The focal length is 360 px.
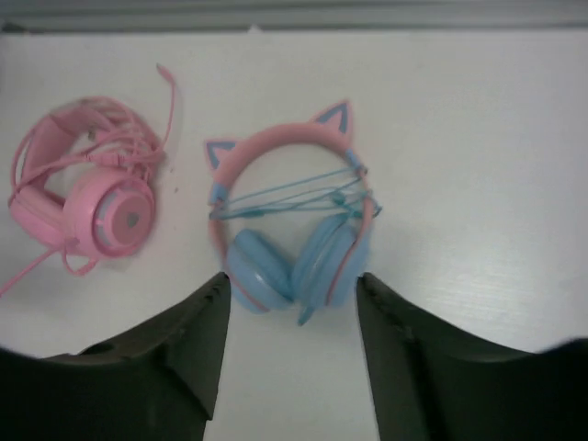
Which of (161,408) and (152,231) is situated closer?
(161,408)

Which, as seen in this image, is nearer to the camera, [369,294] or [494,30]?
[369,294]

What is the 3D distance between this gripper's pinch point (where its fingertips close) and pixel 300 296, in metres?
0.18

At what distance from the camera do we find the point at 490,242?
35.1 cm

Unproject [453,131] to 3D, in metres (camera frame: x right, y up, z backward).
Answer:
(0.159, 0.094, -0.370)

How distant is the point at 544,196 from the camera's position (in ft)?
1.13

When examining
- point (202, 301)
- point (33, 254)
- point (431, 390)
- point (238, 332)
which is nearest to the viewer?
point (431, 390)

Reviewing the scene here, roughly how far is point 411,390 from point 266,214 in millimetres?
340

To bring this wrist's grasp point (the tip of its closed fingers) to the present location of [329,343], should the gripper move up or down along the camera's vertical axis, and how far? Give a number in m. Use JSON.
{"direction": "down", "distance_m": 0.103}

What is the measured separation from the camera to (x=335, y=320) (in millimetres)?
380

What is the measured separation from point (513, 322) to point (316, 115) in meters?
0.29

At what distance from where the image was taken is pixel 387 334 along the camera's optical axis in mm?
99

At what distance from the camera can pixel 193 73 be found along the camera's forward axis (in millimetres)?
454

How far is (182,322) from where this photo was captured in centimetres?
9.2

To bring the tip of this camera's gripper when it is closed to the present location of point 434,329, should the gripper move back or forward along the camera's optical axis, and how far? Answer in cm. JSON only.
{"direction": "back", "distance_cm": 6.3}

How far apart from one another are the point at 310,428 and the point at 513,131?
0.37m

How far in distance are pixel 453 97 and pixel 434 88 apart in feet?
0.07

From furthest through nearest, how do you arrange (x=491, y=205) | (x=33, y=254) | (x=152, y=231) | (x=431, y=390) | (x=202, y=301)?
(x=33, y=254) > (x=152, y=231) > (x=491, y=205) > (x=202, y=301) > (x=431, y=390)

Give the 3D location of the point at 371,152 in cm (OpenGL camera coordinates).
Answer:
(7.9, 7.6, -38.8)

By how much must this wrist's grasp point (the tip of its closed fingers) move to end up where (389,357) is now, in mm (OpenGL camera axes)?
(27, -13, 51)

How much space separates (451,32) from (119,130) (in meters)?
0.38

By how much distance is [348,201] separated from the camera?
389 mm

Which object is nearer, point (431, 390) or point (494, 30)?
point (431, 390)

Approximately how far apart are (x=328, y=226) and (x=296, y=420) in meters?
0.21

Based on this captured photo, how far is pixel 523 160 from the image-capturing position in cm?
35.1

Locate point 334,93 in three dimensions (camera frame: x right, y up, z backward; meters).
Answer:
(0.041, 0.146, -0.405)

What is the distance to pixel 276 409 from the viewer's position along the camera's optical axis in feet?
1.27
